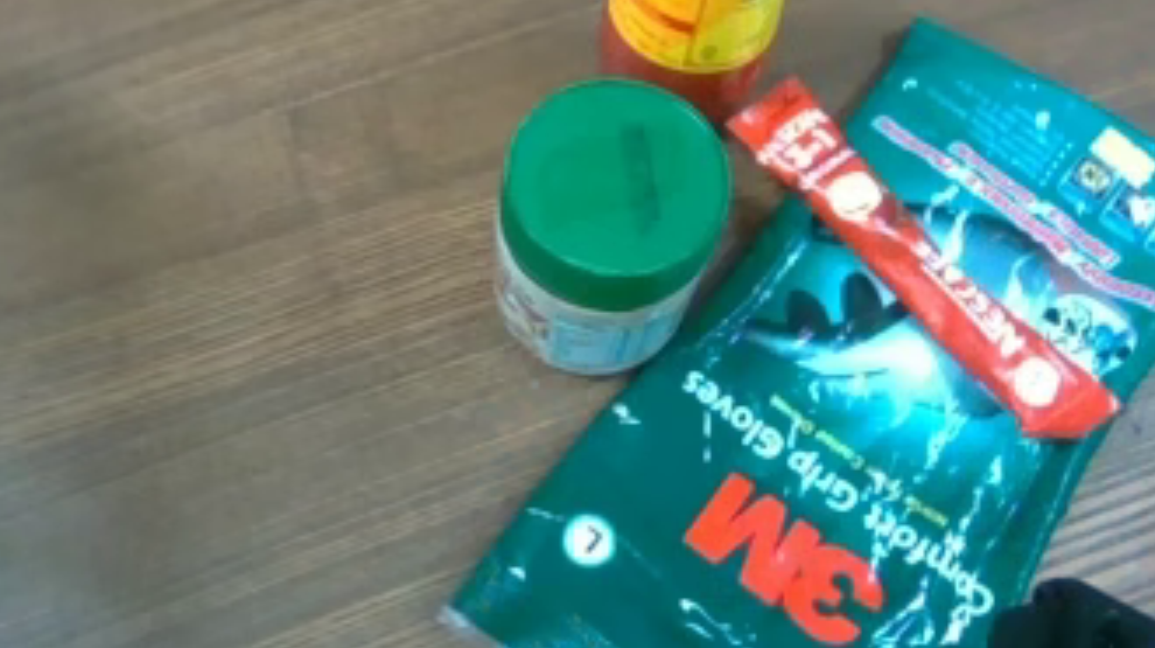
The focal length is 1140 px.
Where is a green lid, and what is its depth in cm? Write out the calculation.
Location: (621, 180)
Endpoints: (616, 82), (616, 309)
Apparent span = 309 - 82 = 227 px
Real span ≈ 6.8 cm
Depth = focal length · real span / apparent span = 1140 · 6.8 / 227 = 34.1 cm
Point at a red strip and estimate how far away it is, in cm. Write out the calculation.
Location: (782, 127)
Endpoints: (758, 102), (1089, 434)
Apparent span = √((1089 - 758)² + (434 - 102)²) = 469 px
Real span ≈ 15.5 cm
Depth = focal length · real span / apparent span = 1140 · 15.5 / 469 = 37.7 cm
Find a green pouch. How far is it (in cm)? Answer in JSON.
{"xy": [743, 583], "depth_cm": 34.2}
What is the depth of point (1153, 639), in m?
0.08
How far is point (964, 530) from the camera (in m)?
0.35
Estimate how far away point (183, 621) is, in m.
0.35
